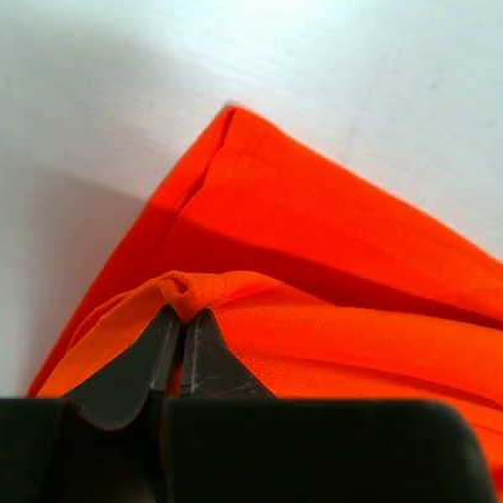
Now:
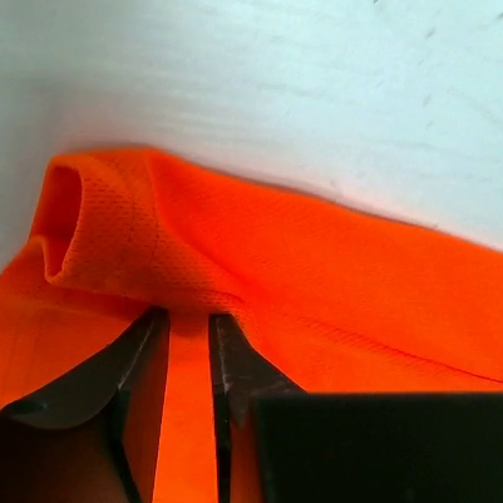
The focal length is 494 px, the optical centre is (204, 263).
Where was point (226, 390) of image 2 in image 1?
on the gripper
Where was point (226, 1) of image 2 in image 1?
out of view
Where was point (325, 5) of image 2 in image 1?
out of view
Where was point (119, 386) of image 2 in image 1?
on the gripper
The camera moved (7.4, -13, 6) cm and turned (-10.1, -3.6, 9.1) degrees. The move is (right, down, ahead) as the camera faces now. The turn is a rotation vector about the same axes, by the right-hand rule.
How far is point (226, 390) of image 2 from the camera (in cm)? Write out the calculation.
Match in image 1: it moves with the camera, so can't triangulate
Estimated depth ≈ 8.4 cm
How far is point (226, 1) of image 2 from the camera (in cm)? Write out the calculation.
Match in image 1: out of view, so can't triangulate
Estimated depth ≈ 11.3 cm
